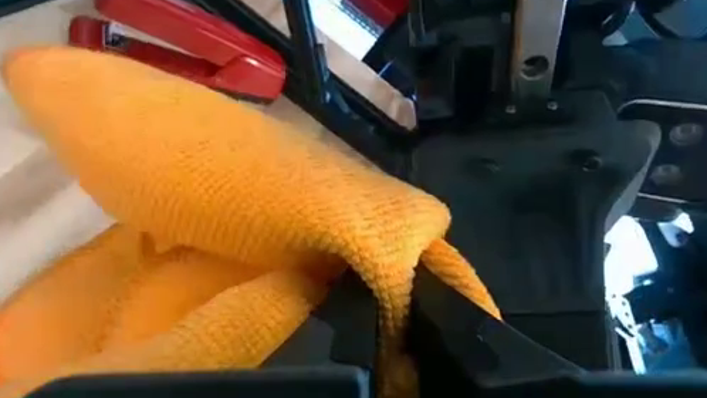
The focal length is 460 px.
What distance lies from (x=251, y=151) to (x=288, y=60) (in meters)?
0.388

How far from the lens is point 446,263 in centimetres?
9.6

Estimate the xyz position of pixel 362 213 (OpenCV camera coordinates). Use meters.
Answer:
(0.002, 0.003, 0.092)

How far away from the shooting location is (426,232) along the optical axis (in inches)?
3.78

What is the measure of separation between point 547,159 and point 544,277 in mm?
35

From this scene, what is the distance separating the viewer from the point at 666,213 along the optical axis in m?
0.173

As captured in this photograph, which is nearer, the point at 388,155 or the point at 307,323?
the point at 307,323

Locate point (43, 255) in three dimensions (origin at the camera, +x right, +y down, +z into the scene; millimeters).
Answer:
(-181, 33, 264)

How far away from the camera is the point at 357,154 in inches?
19.50

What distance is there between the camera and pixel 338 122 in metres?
0.486

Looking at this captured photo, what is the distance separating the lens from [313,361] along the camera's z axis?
0.060 metres

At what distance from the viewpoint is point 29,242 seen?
0.864 ft

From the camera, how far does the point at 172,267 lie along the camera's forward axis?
0.115 meters

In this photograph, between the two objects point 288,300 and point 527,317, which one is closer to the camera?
point 288,300

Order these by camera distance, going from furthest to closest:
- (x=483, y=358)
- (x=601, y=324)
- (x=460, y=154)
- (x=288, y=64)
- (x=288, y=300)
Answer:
(x=288, y=64) → (x=460, y=154) → (x=601, y=324) → (x=288, y=300) → (x=483, y=358)

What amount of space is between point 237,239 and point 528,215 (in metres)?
0.077

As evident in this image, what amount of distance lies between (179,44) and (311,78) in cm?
12.5
